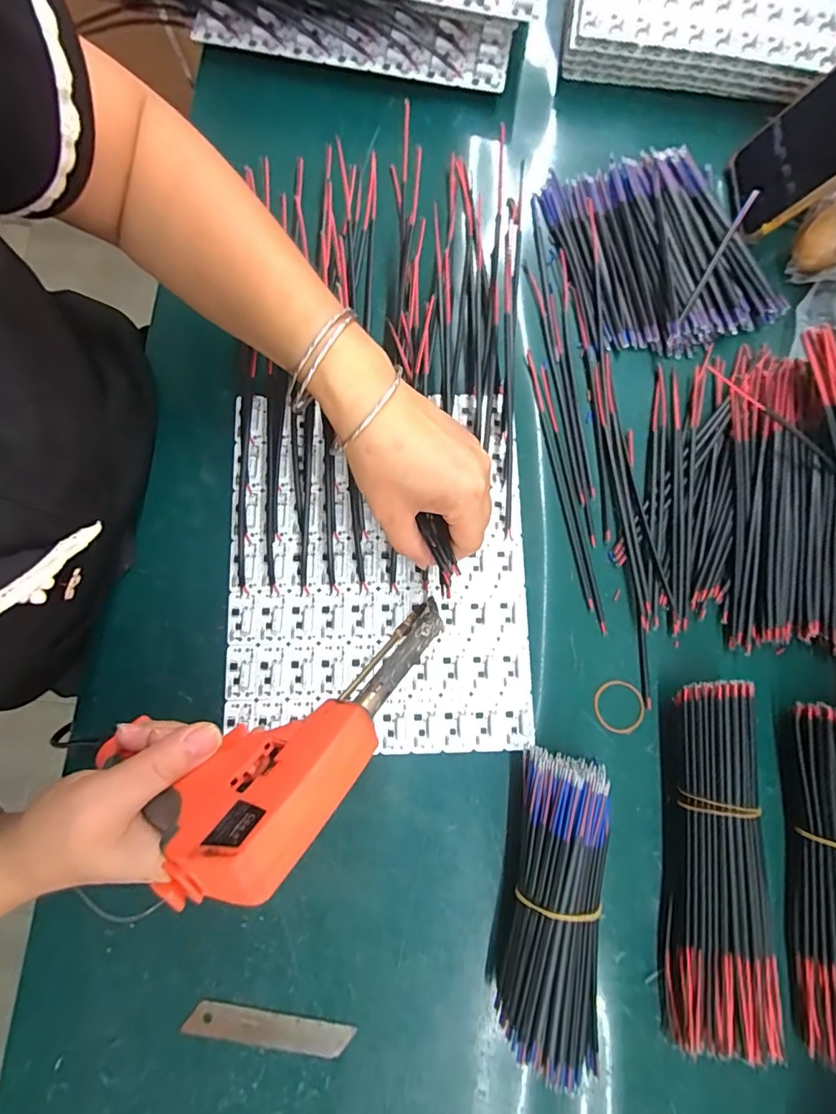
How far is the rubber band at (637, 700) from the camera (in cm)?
31.5
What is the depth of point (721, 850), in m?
0.26
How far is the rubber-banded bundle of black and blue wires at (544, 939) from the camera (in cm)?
27.3
